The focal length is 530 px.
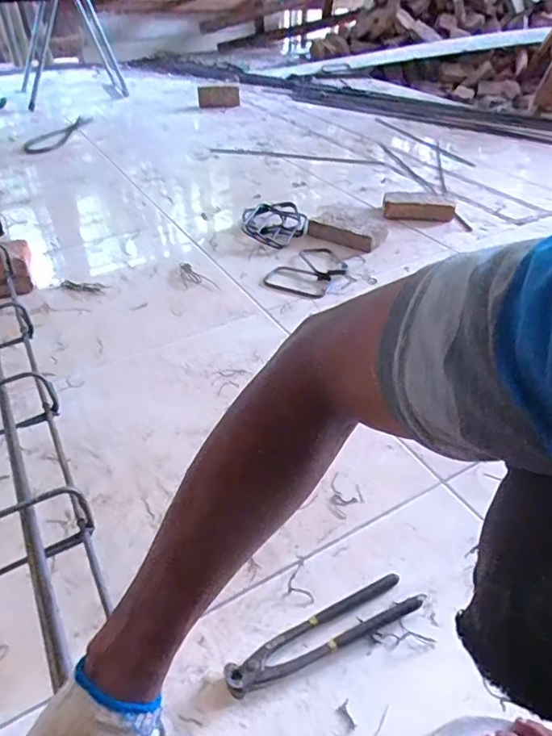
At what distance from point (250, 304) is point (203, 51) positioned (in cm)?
179.1

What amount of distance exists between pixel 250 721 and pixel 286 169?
1399 millimetres

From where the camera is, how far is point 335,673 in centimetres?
55.0

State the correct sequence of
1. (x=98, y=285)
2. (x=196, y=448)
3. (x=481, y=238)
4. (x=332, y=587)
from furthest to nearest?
(x=481, y=238)
(x=98, y=285)
(x=196, y=448)
(x=332, y=587)

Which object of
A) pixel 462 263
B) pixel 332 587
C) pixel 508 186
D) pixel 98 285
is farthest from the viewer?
pixel 508 186

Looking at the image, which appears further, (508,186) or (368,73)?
(368,73)

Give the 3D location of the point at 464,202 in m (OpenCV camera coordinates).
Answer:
(0.499, -0.439, 1.414)

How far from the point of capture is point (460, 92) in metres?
2.33

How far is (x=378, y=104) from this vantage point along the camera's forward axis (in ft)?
6.61

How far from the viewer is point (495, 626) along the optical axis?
0.643 ft

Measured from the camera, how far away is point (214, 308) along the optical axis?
1.04 metres

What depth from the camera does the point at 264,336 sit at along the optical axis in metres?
0.98

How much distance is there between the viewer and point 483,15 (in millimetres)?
2195

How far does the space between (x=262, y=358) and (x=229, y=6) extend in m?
1.90

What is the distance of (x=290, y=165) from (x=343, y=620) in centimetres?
132.6

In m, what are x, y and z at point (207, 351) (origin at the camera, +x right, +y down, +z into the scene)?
(-0.122, -0.029, 0.946)

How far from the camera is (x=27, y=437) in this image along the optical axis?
79.9 centimetres

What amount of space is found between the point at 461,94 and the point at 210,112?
1.17 m

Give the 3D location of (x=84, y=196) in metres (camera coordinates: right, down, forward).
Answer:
(-0.521, -0.466, 1.452)

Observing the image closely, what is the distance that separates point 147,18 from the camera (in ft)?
7.17

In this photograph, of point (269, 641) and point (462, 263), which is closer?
point (462, 263)

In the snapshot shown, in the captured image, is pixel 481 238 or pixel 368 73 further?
pixel 368 73

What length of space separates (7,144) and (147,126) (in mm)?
437
